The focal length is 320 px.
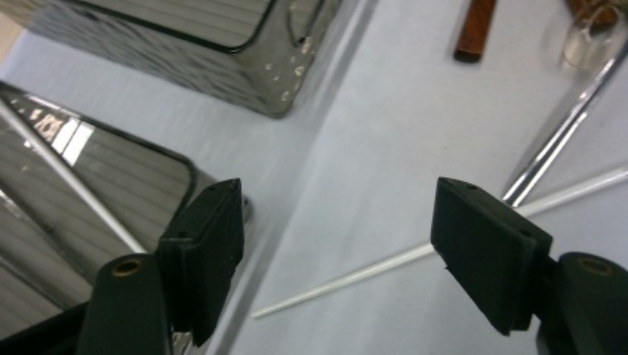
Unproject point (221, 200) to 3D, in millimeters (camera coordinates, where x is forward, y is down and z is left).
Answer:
(83, 6, 24)

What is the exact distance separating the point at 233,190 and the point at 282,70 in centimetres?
10.8

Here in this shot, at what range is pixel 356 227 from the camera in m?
0.189

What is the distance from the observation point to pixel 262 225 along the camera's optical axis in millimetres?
199

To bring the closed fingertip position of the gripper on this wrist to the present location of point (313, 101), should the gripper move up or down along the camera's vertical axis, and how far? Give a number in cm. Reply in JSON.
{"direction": "up", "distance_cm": 5.8}

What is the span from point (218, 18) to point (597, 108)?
254 mm

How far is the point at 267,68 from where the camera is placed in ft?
0.536

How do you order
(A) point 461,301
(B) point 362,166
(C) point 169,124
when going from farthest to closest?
(C) point 169,124 → (B) point 362,166 → (A) point 461,301

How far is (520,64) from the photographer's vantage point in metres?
0.196

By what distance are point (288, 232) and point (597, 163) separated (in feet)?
0.583

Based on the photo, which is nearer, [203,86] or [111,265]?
[111,265]

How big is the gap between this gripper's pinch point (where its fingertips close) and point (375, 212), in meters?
0.081

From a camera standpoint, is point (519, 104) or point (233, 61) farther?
point (519, 104)

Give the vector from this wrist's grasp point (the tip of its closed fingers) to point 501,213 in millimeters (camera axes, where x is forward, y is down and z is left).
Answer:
(-38, 1, -35)

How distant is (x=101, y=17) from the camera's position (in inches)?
6.59

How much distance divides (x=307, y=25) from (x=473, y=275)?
0.532ft

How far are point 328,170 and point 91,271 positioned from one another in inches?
6.61

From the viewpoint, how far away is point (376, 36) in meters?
0.217

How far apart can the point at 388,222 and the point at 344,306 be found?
0.177 ft

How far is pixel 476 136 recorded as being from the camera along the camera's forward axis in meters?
0.190

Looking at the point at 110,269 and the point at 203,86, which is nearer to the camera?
the point at 110,269

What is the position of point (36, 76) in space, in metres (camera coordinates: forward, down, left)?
(0.259, -0.083, 0.226)

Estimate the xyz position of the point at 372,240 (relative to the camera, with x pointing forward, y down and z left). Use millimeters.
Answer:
(186, 36, -34)

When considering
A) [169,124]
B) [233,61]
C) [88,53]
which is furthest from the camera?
[88,53]

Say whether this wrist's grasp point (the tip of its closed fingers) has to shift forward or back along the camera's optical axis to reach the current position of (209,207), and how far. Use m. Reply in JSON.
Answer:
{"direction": "back", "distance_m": 0.034}

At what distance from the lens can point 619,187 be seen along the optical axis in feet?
0.561

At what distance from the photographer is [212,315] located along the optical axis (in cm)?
7.2
